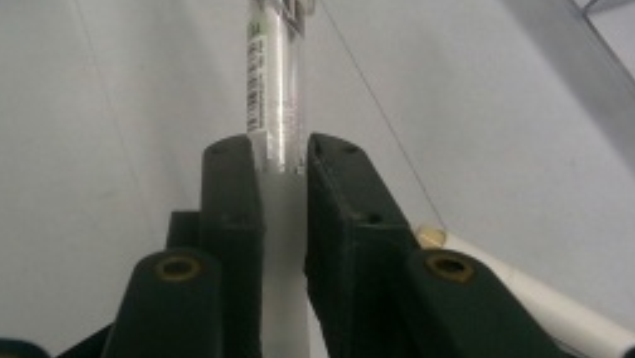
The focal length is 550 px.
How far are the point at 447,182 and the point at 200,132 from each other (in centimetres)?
8.8

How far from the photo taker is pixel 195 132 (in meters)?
0.192

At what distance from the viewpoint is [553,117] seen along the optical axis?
213 millimetres

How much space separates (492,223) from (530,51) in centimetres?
7.2

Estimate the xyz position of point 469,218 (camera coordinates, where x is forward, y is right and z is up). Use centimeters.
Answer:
(19.5, 5.0, -1.3)

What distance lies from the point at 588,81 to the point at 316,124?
104 mm

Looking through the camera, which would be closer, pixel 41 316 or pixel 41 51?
pixel 41 316

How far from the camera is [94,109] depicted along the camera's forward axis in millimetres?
190

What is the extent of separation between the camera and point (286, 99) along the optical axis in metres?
0.091

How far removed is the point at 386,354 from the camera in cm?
7.8

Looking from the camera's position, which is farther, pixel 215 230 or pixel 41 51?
pixel 41 51

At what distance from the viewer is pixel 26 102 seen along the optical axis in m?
0.187

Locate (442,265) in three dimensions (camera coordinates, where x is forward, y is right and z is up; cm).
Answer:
(7.5, 1.6, -1.1)

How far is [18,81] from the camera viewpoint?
189 mm

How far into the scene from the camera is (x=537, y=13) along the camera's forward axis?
22.9 centimetres

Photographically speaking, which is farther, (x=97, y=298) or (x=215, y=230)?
(x=97, y=298)

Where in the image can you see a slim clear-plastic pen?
(278, 64)

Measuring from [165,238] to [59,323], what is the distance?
42 mm
